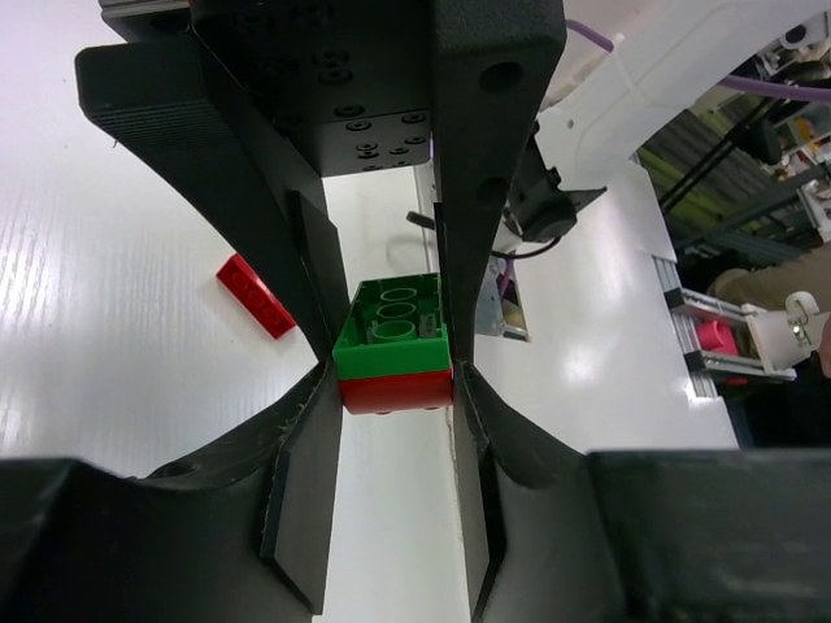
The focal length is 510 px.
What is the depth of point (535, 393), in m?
0.53
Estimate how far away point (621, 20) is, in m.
0.59
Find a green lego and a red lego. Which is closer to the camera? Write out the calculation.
Green lego: at (405, 336), depth ≈ 14.8 cm
Red lego: at (238, 278), depth ≈ 35.5 cm
Compare the depths: 14.8 < 35.5
Closer to the camera: green lego
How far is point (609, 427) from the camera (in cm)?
59.3
